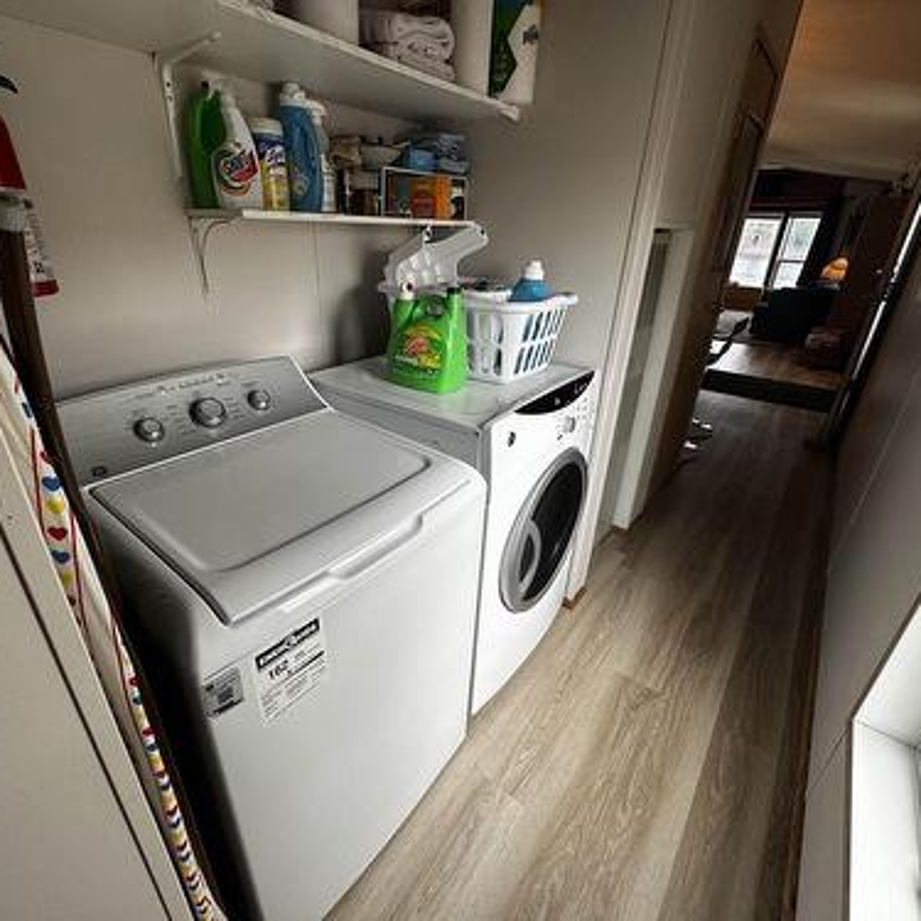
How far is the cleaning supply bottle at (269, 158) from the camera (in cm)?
110.7
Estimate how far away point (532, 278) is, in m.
1.38
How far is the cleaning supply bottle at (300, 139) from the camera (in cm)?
115.8
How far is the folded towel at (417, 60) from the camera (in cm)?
115.3
